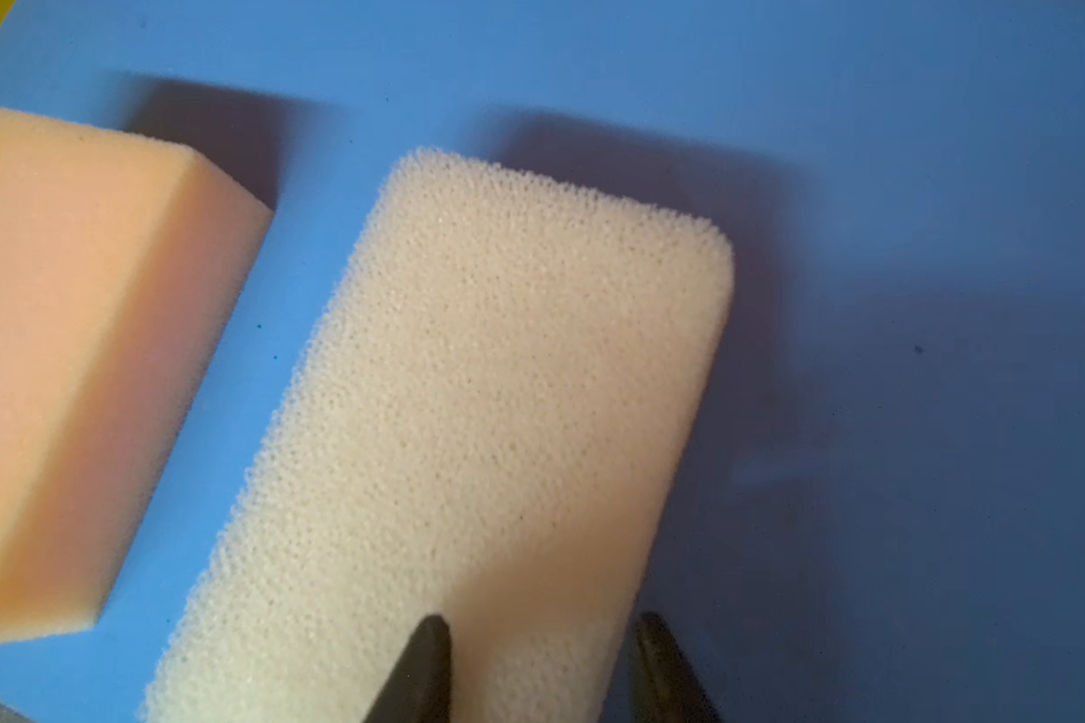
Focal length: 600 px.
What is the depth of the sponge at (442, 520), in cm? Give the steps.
Actual size: about 6.9 cm
Endpoints: (255, 463), (639, 581)
Size in pixels = sqrt((639 - 255)^2 + (581 - 463)^2) = 402 px
Depth = focal length * actual size / size in pixels = 600 * 6.9 / 402 = 10.3 cm
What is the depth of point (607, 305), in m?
0.101
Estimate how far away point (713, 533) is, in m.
0.113
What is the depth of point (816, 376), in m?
0.118
